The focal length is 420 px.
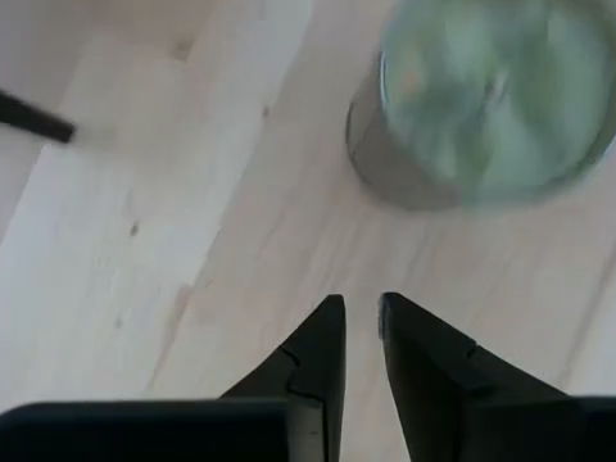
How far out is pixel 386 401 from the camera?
0.692ft

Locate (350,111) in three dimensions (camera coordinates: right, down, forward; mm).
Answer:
(22, -60, 208)

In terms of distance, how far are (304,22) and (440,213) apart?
0.386 ft

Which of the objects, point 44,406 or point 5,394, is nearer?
point 44,406

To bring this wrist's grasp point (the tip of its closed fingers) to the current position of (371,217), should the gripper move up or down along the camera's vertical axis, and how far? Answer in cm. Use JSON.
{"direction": "up", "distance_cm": 2.7}

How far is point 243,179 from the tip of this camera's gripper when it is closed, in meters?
0.118

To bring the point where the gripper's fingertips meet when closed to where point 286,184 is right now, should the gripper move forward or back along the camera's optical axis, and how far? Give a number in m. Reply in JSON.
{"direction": "forward", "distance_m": 0.099}

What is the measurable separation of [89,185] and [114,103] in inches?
1.66

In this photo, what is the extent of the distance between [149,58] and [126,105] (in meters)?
0.026

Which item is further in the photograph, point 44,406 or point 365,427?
point 365,427

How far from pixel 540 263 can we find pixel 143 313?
20.5cm

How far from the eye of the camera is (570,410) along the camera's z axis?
0.036 meters

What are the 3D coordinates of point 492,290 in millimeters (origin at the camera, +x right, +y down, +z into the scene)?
(95, 31, 211)

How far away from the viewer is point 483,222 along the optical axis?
0.211 meters

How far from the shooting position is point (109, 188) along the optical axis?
0.677 feet

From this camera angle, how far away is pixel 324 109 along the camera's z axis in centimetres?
20.8

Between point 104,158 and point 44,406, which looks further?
point 104,158

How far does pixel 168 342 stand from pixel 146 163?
0.089 m

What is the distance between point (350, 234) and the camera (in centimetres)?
20.9

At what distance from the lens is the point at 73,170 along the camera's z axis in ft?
0.675

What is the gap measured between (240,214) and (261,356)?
7.2 cm

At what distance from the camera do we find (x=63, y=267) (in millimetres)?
206

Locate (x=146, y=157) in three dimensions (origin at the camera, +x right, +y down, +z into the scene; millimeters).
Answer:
(-79, -36, 206)

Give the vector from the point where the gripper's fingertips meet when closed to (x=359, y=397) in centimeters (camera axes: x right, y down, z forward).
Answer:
(1.3, 6.5, 10.2)

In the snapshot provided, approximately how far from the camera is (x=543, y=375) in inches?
8.37
